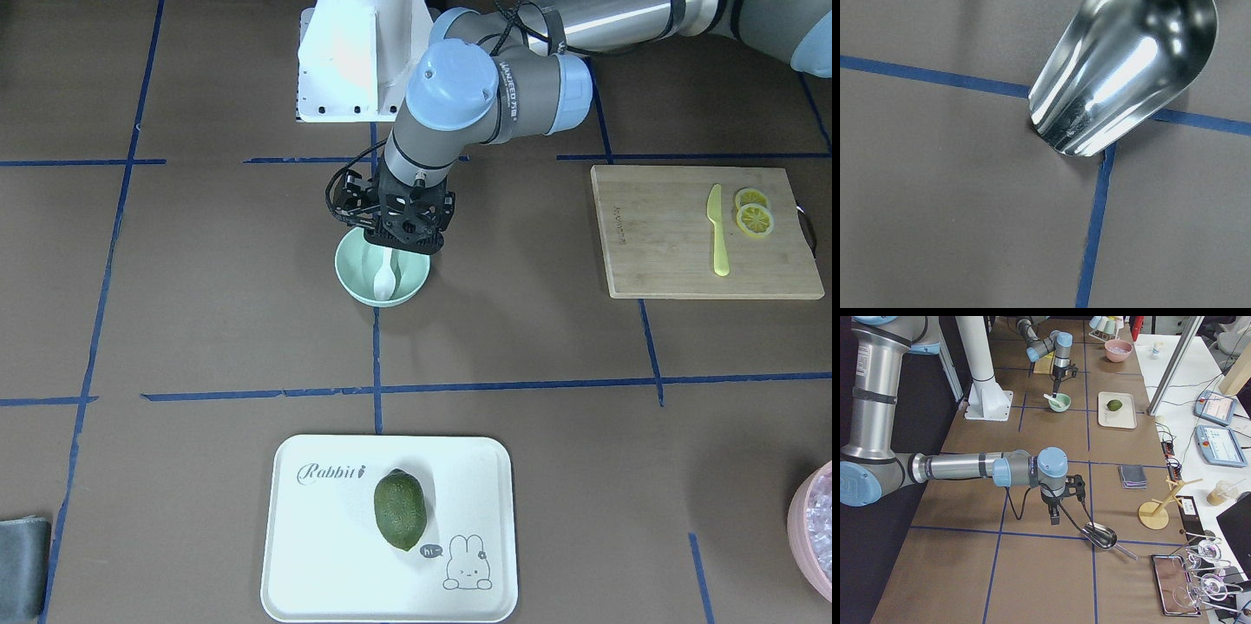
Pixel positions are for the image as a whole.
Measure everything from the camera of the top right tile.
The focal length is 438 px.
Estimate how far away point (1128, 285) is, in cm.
35.2
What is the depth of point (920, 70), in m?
0.36
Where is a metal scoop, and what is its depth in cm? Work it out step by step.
Position in the image: (1130, 58)
Edges: (1065, 29), (1174, 97)
Apparent span = sqrt((1174 - 1065)^2 + (97 - 29)^2) = 128 px
Physical span: about 9.5 cm
Distance = focal length * physical span / apparent span = 438 * 9.5 / 128 = 32.5 cm
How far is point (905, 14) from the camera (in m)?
0.36
